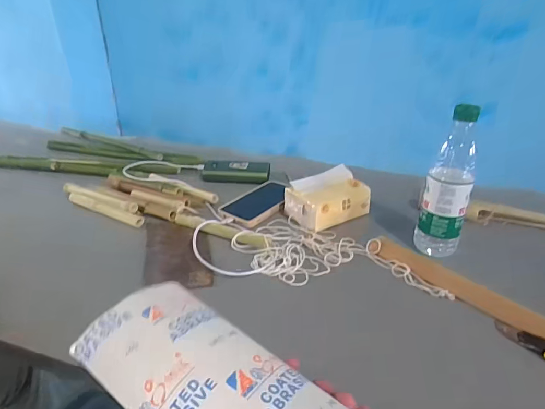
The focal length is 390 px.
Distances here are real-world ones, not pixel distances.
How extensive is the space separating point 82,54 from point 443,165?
1.548 meters

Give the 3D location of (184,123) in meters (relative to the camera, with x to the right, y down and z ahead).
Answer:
(-0.370, -0.341, 1.628)

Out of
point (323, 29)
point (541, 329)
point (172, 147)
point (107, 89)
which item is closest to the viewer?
point (541, 329)

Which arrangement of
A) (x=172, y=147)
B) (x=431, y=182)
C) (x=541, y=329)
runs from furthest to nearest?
(x=172, y=147), (x=431, y=182), (x=541, y=329)

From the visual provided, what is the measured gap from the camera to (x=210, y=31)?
4.653 feet

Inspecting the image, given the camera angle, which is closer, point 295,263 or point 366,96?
point 295,263

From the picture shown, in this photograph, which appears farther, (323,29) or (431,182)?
(323,29)

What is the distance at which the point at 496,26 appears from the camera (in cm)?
108.7

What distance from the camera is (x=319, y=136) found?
1356 mm

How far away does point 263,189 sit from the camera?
800 mm

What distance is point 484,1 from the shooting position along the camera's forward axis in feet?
3.531

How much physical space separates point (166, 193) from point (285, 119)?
74.8cm

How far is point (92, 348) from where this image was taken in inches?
12.47

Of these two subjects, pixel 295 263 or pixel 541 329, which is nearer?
pixel 541 329

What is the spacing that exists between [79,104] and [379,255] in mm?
1571

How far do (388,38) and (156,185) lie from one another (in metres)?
0.820

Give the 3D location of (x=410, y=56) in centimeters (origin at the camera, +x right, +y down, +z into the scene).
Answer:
(39.8, -42.9, 112.1)

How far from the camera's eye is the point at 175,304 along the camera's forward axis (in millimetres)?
355

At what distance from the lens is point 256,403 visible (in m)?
0.277

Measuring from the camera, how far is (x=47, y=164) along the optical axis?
2.850 ft

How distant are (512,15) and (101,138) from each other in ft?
3.824

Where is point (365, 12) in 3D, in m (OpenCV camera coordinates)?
(0.276, -0.573, 1.154)

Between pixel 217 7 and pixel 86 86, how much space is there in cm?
68.9
